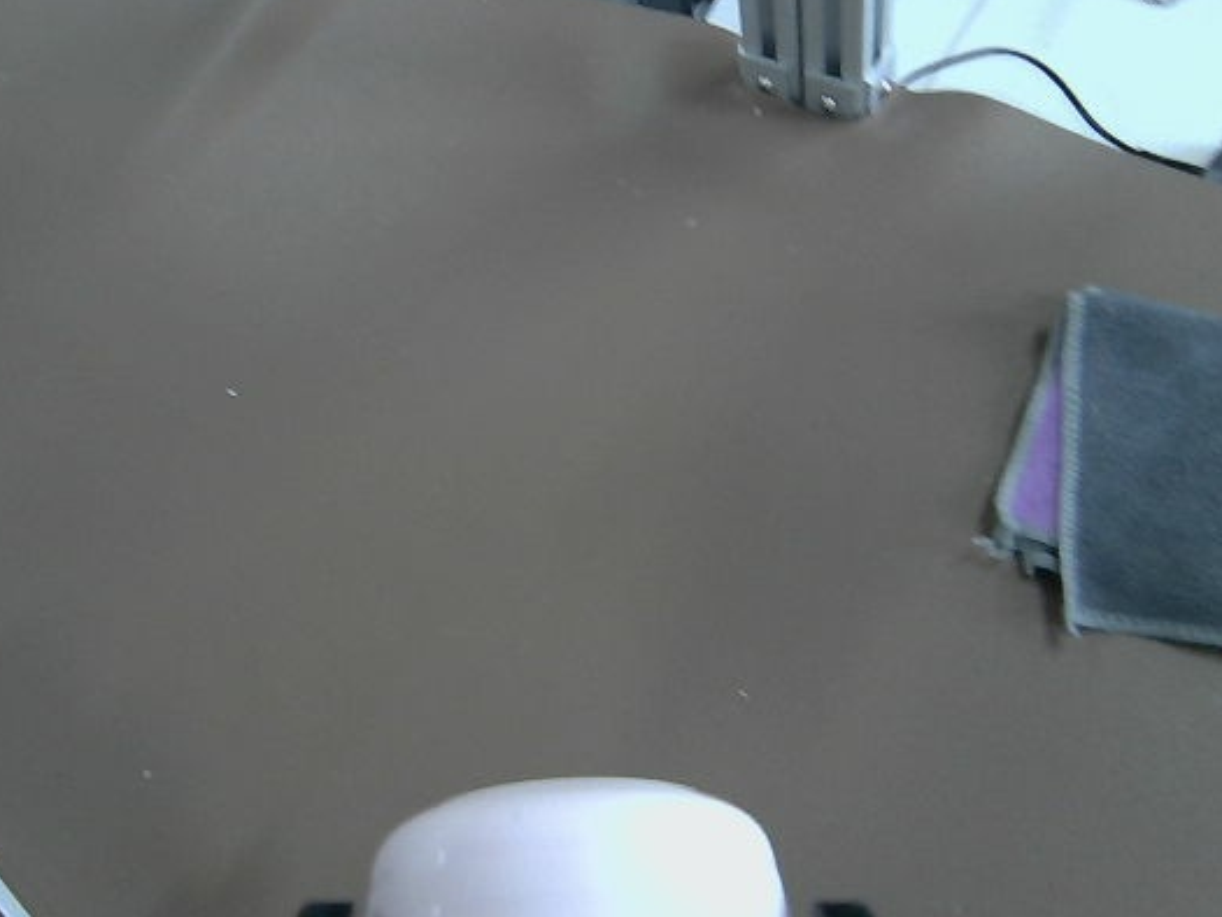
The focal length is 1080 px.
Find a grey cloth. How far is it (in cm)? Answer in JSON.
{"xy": [1125, 436], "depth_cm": 39.9}
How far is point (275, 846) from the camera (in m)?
0.42
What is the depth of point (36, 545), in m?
0.52
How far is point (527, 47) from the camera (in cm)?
59.9
